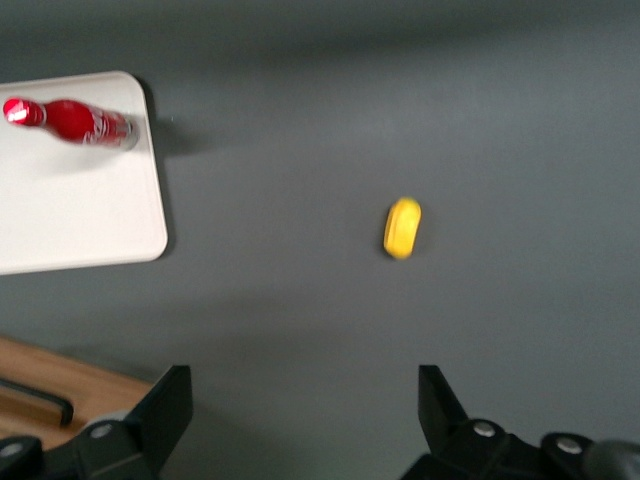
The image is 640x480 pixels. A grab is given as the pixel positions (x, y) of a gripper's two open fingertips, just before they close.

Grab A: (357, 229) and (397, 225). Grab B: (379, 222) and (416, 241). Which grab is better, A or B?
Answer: B

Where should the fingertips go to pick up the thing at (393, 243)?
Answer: [[378, 222], [419, 231]]

